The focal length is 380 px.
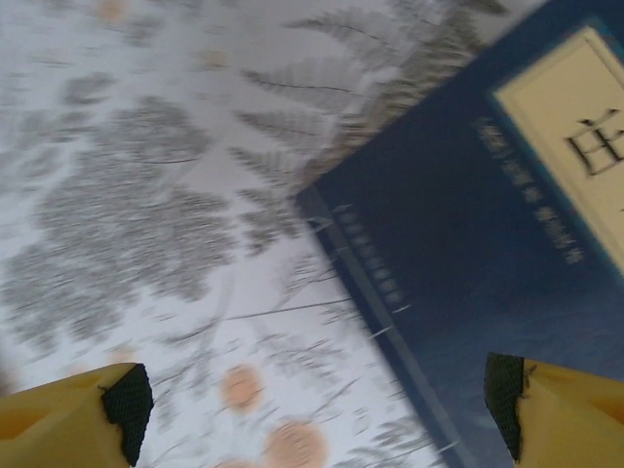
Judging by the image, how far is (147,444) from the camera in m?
0.19

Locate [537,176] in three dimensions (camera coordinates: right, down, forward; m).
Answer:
(0.073, -0.019, 0.124)

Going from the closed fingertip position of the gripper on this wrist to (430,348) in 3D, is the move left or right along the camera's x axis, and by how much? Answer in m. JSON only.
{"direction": "right", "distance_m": 0.043}

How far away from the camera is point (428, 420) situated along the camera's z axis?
0.482 feet

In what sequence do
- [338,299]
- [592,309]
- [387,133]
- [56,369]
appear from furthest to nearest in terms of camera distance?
[56,369] → [338,299] → [387,133] → [592,309]

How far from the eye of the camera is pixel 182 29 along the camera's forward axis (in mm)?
191

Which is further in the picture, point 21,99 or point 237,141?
point 21,99

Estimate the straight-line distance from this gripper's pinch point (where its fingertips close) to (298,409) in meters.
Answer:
0.10

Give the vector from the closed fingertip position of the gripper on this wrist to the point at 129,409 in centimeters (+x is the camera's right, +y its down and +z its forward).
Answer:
(-4.3, 0.4, -0.9)

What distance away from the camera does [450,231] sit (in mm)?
139

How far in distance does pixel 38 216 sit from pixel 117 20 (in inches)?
4.47

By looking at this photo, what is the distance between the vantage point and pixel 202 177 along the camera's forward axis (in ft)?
0.62

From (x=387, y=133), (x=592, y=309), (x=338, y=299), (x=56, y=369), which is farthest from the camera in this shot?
(x=56, y=369)

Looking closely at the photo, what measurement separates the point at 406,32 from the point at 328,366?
6.15 inches

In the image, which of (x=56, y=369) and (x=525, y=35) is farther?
(x=56, y=369)

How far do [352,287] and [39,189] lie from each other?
0.590 ft

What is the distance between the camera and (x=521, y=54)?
124 mm

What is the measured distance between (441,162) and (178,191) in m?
0.13

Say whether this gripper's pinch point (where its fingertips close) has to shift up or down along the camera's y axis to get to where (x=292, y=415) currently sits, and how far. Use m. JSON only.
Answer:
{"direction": "down", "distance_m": 0.051}

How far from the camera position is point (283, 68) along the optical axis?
18.1cm

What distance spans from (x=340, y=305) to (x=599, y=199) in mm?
106

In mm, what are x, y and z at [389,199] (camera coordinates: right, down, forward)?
(29, -13, 148)

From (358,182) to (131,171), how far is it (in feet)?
0.40

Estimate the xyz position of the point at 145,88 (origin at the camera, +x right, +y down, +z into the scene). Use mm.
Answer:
(-87, -75, 194)

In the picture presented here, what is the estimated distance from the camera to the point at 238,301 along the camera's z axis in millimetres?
185

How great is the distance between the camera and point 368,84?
17.4 centimetres

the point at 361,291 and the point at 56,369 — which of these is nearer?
the point at 361,291
